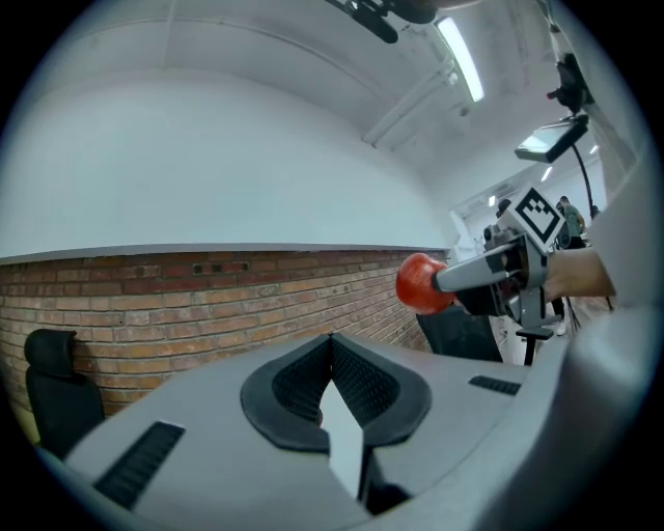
Q1. Is it more than 11000 mm from the camera to the point at 464,224?
A1. no

Q2. Is it more than 1000 mm from the camera to the point at 187,249?
A2. no

Q3. Is it more than 500 mm from the camera to the point at 326,259?
A3. yes

